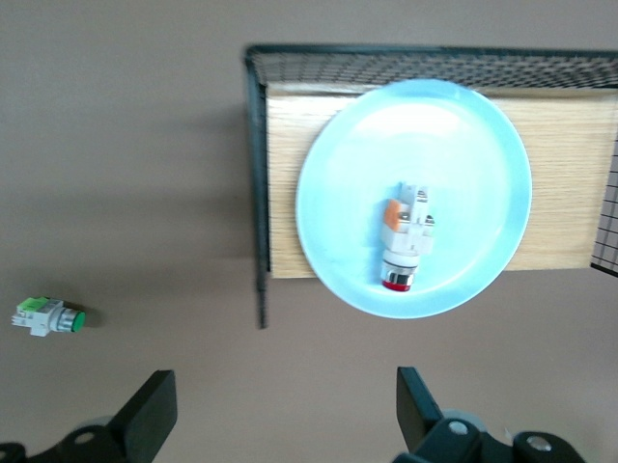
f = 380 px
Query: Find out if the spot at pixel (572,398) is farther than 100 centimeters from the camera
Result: No
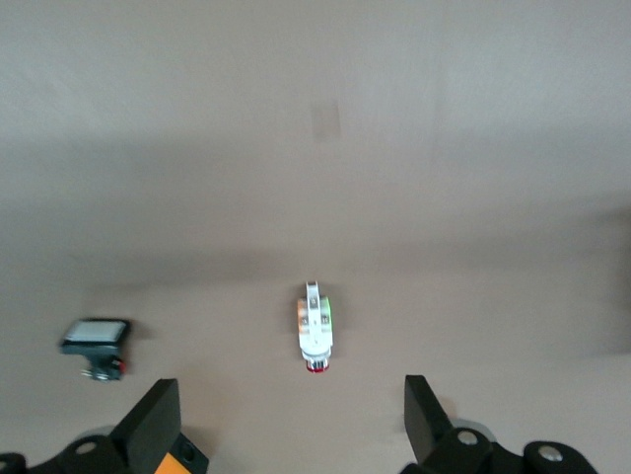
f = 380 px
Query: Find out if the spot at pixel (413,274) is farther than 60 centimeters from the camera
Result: No
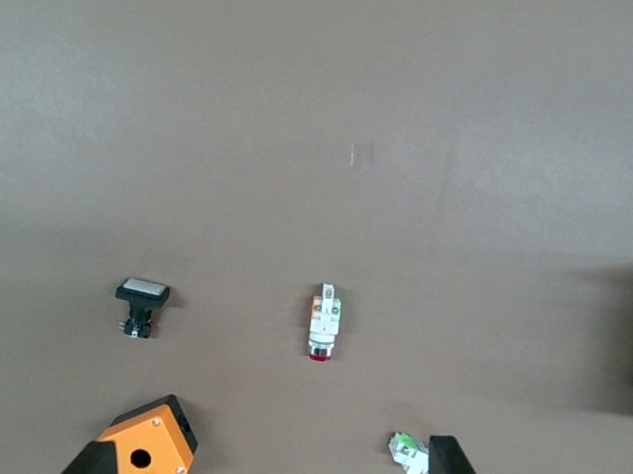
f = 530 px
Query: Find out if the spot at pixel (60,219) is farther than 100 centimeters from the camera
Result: No
